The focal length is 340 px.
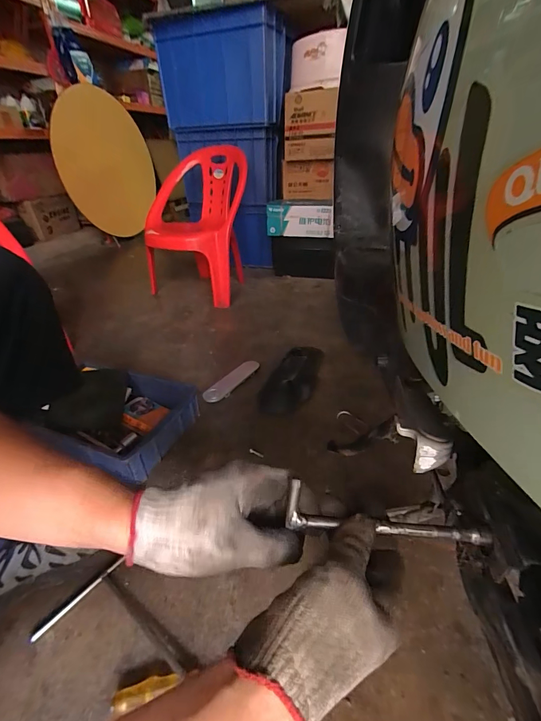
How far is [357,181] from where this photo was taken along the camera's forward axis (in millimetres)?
892

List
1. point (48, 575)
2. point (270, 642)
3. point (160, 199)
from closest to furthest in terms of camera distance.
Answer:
point (270, 642)
point (48, 575)
point (160, 199)

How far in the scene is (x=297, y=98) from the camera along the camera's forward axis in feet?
4.498

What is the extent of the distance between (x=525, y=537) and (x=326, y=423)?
0.553 m

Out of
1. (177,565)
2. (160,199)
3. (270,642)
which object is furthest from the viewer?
(160,199)

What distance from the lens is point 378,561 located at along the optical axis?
245 mm

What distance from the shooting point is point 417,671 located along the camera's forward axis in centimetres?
40.3

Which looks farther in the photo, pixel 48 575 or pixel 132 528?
pixel 48 575

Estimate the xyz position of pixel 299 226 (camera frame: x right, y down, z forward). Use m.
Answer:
(0.132, -0.613, 1.544)

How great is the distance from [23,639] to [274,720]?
0.476m

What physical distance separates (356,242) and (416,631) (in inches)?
31.59

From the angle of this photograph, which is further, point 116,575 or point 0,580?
point 116,575

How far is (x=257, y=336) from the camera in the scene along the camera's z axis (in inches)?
46.87

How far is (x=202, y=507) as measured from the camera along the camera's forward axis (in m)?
0.243

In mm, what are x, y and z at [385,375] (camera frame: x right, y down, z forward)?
(175, 22, 513)

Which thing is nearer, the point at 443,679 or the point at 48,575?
the point at 443,679

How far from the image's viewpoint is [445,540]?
531 millimetres

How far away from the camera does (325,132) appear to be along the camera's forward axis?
55.13 inches

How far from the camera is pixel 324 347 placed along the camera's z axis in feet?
3.629

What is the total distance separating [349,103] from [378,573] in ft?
3.163

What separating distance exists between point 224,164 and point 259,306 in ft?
2.054

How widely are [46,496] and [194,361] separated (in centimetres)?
83.1

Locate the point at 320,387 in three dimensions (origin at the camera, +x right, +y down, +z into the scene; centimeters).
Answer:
(13.2, 7.1, 90.3)
